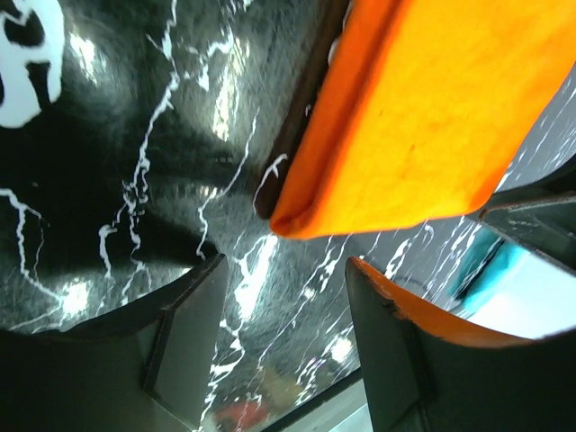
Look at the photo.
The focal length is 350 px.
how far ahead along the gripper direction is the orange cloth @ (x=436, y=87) 6.4 centimeters
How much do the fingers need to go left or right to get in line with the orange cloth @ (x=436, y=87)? 6.7 centimeters to the right
